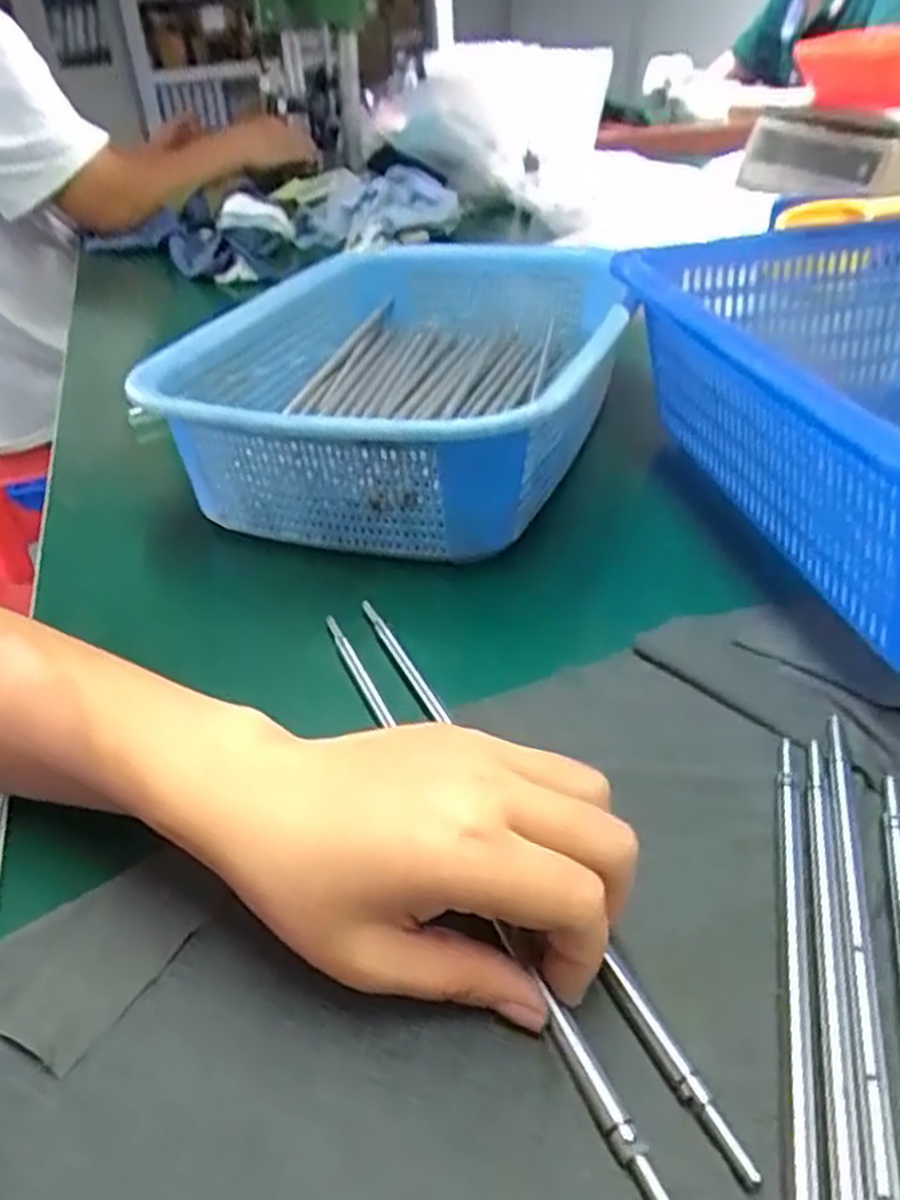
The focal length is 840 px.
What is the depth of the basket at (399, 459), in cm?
53.1
